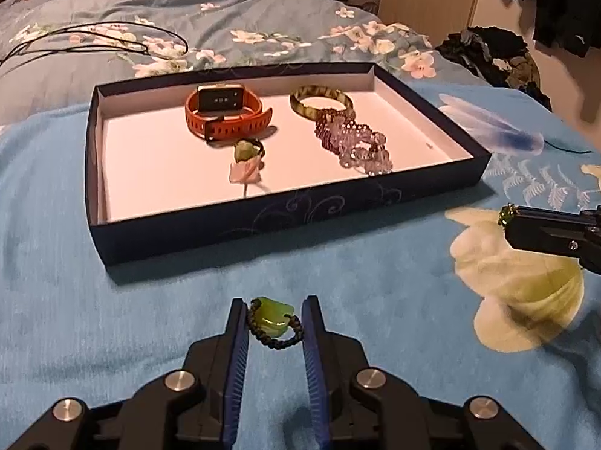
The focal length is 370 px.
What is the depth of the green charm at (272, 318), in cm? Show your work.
Actual span ≈ 1.2 cm
Endpoints: (255, 313), (290, 324)
Span in pixels = √((290 - 255)² + (324 - 313)²) = 37 px
Depth = focal length · actual span / span in pixels = 370 · 1.2 / 37 = 12.0 cm
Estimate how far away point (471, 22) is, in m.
1.661
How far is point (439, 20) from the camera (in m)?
1.876
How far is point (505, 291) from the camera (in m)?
0.204
